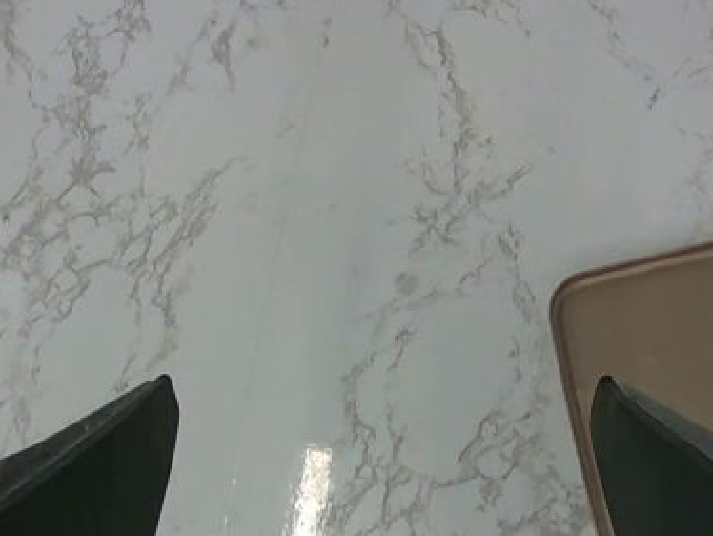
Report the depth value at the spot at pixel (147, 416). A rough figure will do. 0.14 metres
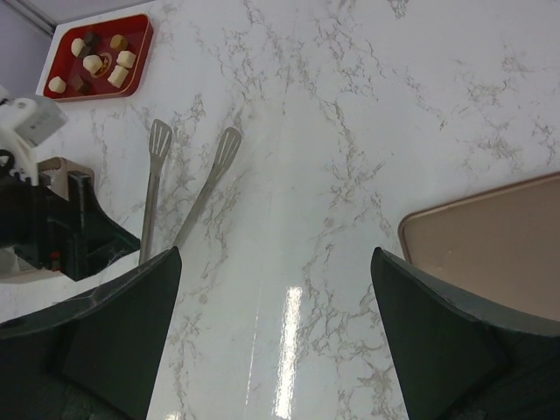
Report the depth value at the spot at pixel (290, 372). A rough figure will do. 0.39 metres
